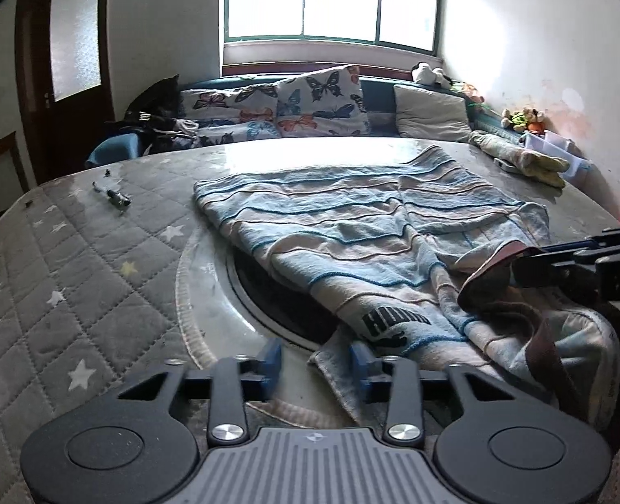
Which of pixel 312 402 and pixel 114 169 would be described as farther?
pixel 114 169

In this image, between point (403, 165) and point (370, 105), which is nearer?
point (403, 165)

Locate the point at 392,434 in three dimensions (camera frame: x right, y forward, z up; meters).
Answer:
(0.019, 0.057, -0.041)

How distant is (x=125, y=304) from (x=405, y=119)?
2.110 metres

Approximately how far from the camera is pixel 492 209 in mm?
307

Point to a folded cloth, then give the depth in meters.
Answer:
(522, 159), 0.444 meters

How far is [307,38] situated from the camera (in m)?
2.268

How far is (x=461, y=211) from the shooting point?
1.015ft

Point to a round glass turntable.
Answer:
(207, 295)

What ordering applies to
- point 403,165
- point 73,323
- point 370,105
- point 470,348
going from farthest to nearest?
point 370,105, point 403,165, point 73,323, point 470,348

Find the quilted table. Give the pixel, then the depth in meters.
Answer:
(90, 271), 0.219 meters

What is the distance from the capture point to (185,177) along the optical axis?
0.379m

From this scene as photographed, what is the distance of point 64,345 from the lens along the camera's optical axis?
6.07 inches

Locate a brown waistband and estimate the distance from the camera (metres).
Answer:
(489, 271), 0.174 metres

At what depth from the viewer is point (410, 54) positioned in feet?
7.815

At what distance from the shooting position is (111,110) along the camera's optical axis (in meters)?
1.615

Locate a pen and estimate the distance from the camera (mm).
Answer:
(114, 195), 322 mm

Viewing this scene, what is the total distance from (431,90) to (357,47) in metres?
0.879

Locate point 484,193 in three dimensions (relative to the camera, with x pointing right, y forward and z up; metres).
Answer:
(0.227, 0.342, 0.080)

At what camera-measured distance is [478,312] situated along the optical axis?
17.0 cm

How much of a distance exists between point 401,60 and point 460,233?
114.03 inches

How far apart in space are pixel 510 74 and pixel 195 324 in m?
2.667
